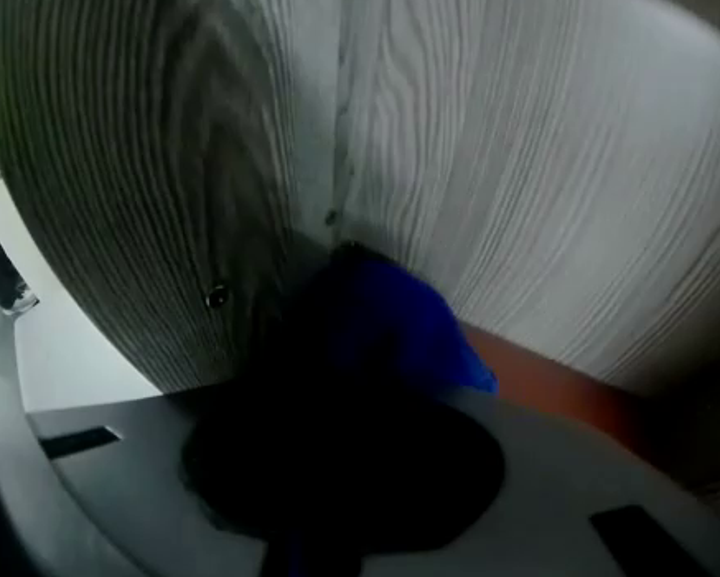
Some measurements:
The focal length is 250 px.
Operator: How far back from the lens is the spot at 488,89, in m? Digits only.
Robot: 0.072
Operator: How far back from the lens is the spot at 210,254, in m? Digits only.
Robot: 0.066
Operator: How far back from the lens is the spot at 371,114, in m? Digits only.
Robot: 0.100
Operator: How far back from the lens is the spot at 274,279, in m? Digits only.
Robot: 0.098
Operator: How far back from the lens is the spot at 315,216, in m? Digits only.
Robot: 0.105
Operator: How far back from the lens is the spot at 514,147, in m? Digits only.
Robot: 0.081
